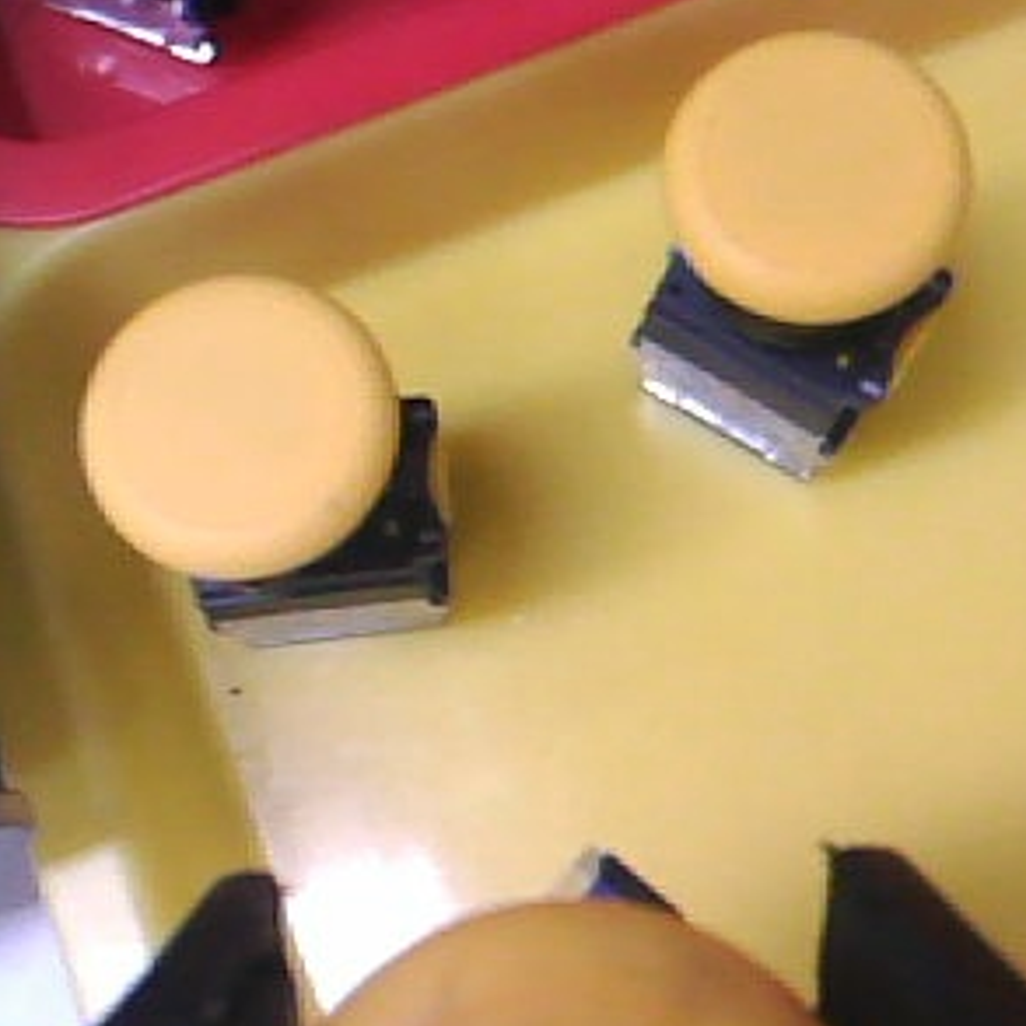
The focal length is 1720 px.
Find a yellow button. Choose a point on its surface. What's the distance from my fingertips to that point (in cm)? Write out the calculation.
Where the fingertips would meet: at (586, 1000), depth ~ 11.7 cm
Yellow button: at (814, 155), depth ~ 21.0 cm
Ahead = object depth - fingertip depth = 21.0 - 11.7 = 9.3 cm
Right of the fingertips ~ 3.0 cm
Down from the fingertips ~ -7.7 cm
Total distance = sqrt(ahead**2 + right**2 + down**2) = sqrt(9.3**2 + 3.0**2 + (-7.7)**2) = 12.4 cm
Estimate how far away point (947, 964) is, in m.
0.094
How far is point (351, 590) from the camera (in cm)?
24.0
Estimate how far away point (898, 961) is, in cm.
9.6
